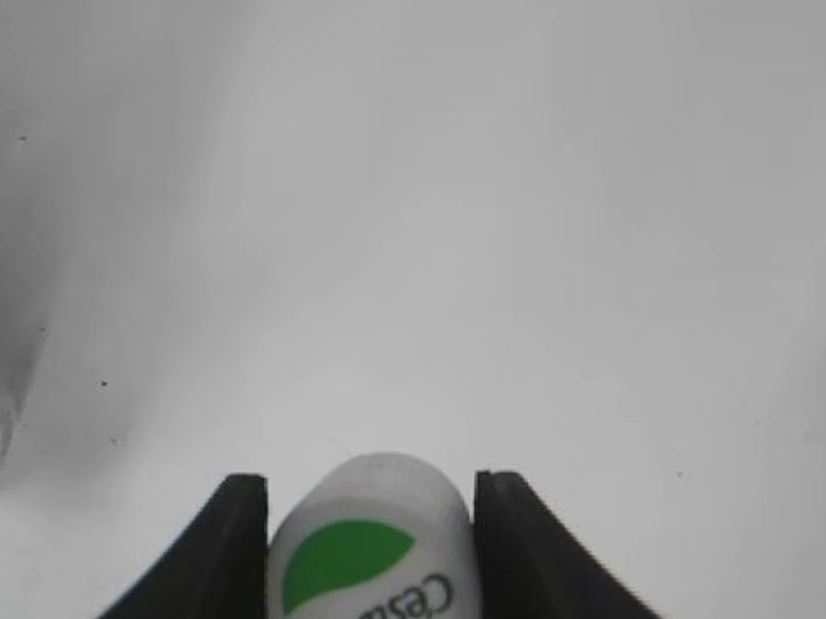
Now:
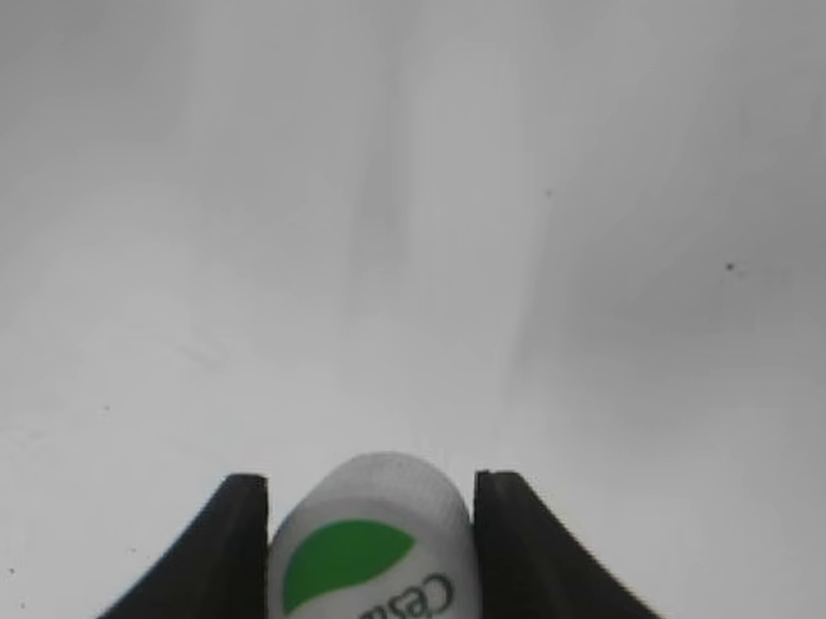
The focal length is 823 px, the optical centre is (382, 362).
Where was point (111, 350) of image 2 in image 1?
[260, 430]
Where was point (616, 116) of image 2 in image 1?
[602, 370]
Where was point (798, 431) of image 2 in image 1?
[672, 576]
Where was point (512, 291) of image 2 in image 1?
[520, 454]
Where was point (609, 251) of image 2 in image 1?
[583, 444]
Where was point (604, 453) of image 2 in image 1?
hidden
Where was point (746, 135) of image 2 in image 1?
[671, 399]
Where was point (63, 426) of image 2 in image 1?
[213, 470]
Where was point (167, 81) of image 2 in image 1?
[344, 283]
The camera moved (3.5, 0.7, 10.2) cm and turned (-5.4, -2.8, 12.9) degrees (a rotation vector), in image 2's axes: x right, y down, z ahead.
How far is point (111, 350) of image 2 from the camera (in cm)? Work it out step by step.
Same point in image 1: (260, 430)
Lens distortion: small
Corrected for the turn = (260, 430) rotated by (5.4, 2.8, -12.9) degrees = (310, 373)
Disparity in x = 310 − 111 = 199 px
Pixels from centre = 310 − 382 = -72 px
Depth = (focal length × move right − pixels from centre × move ahead) / disparity = (823 × 3.5 − (-72) × 10.2) / 199 = (2880.5 − (-734.4)) / 199 = 3614.9 / 199 = 18.2 cm
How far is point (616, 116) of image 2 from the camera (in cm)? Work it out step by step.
Same point in image 1: (602, 370)
Lens distortion: small
Corrected for the turn = (602, 370) rotated by (5.4, 2.8, -12.9) degrees = (634, 237)
Disparity in y = 237 − 116 = 121 px
Pixels from centre = 237 − 362 = -125 px
Depth = (focal length × move down − pixels from centre × move ahead) / disparity = (823 × 0.7 − (-125) × 10.2) / 121 = (576.1 − (-1275)) / 121 = 1851.1 / 121 = 15.3 cm
